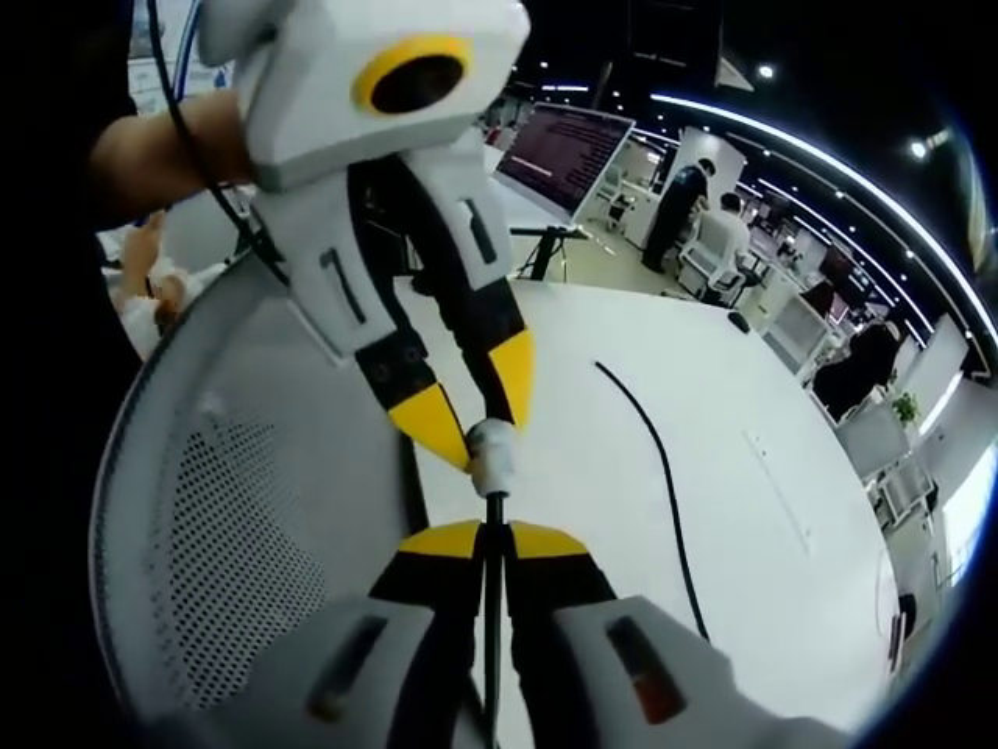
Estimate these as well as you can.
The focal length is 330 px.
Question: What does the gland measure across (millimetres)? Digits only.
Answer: 16

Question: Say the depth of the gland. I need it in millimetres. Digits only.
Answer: 125

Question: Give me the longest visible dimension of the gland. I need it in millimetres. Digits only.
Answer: 29

